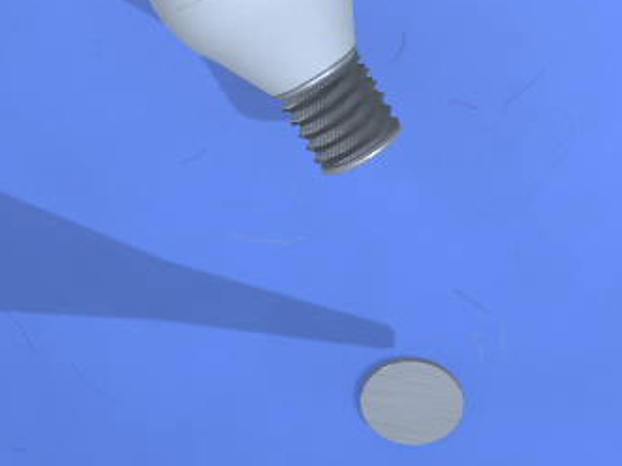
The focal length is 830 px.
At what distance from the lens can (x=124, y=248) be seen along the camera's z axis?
0.184 metres

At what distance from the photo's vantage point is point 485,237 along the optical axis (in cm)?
17.1

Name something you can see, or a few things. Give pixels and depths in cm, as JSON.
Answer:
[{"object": "coin", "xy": [412, 401], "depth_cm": 18.9}, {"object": "bulb", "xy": [269, 2], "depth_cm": 12.4}]

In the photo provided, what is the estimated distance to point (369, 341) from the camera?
18.6 centimetres

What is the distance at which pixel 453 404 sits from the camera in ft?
0.616

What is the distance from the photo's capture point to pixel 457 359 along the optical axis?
0.185m

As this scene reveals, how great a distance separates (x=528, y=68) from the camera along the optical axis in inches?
6.08

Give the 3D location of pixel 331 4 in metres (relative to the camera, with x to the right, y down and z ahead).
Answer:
(0.003, -0.036, 0.130)

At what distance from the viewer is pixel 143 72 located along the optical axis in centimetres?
16.5

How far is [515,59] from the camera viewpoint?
15.4cm

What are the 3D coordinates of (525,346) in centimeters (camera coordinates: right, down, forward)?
(4.8, 2.5, 18.1)
